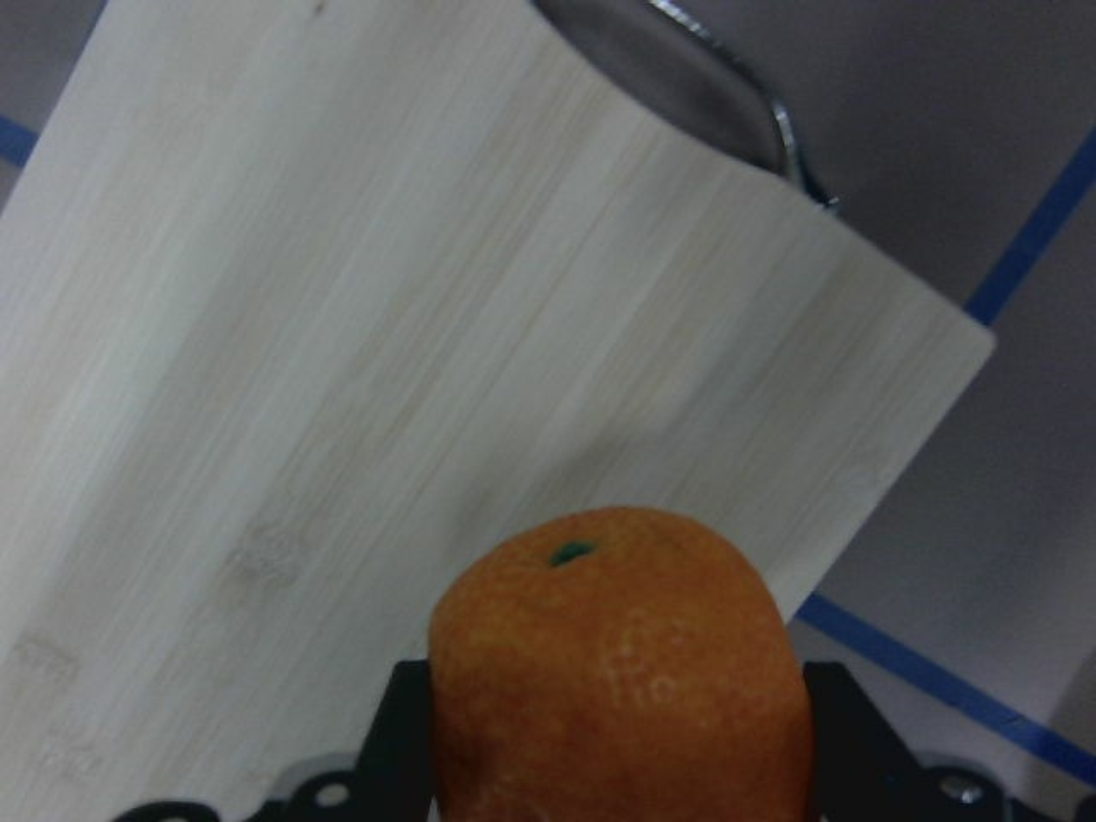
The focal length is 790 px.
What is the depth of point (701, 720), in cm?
11.8
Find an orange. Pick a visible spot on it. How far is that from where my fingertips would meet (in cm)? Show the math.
Where the fingertips would meet: at (613, 698), depth ≈ 16.0 cm
Orange: at (613, 668), depth ≈ 11.9 cm
Ahead = object depth - fingertip depth = 11.9 - 16.0 = -4.1 cm
Right of the fingertips ≈ -0.3 cm
Down from the fingertips ≈ -1.9 cm
Distance = √(ahead² + right² + down²) = √((-4.1)² + (-0.3)² + (-1.9)²) = 4.5 cm
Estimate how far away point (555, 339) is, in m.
0.19
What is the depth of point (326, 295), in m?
0.19
